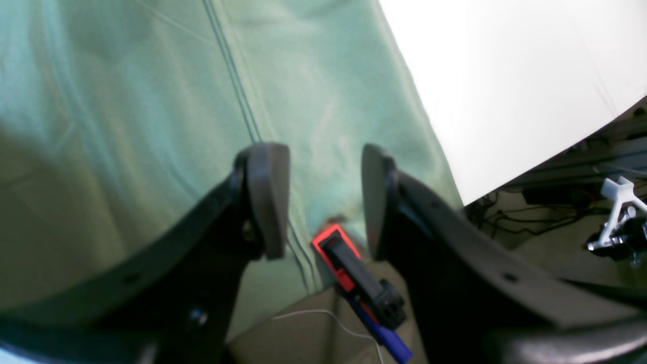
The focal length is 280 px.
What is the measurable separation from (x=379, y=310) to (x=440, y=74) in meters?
0.246

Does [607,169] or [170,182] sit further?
[607,169]

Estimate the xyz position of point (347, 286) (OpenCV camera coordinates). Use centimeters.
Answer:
(2.0, 9.0, 23.9)

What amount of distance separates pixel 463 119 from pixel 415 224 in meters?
0.266

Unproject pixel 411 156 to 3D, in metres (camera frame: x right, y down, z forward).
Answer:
(0.084, -0.025, 0.267)

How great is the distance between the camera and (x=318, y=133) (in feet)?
0.844

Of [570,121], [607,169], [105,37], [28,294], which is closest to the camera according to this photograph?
[28,294]

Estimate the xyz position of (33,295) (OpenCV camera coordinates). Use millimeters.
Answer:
(-203, 79, 189)

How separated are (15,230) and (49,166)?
0.162 feet

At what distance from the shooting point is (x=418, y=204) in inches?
3.11

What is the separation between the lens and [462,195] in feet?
0.929

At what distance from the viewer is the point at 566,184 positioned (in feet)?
2.058

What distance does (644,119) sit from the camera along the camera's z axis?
0.567 metres

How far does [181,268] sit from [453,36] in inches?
14.07

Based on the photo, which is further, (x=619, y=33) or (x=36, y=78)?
(x=619, y=33)

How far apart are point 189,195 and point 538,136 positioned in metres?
0.382

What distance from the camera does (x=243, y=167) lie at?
87 mm

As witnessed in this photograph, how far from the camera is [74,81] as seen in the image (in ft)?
0.710

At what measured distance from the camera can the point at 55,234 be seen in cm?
19.8

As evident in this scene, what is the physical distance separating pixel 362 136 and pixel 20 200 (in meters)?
0.271

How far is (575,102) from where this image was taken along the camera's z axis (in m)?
0.355

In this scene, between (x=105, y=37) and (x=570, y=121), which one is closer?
(x=105, y=37)

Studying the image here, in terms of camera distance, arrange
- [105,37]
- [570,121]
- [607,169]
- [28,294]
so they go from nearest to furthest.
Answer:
[28,294] < [105,37] < [570,121] < [607,169]
